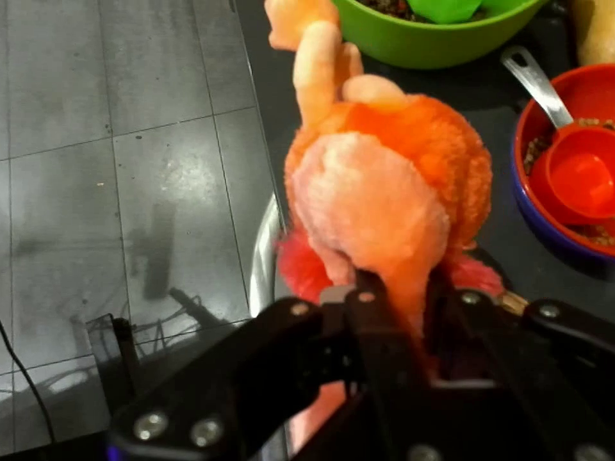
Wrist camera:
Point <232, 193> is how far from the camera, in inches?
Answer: Depth: 53.1 in.
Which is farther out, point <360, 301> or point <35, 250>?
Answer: I think point <35, 250>.
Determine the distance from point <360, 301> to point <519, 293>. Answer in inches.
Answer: Looks like 10.3 in.
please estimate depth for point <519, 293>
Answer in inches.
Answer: Its depth is about 13.6 in.
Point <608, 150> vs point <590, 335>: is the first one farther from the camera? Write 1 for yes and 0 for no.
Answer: 1
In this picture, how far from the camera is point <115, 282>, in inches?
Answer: The depth is 49.6 in.
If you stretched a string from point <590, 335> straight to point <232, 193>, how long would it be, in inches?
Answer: Somewhere around 50.2 in.
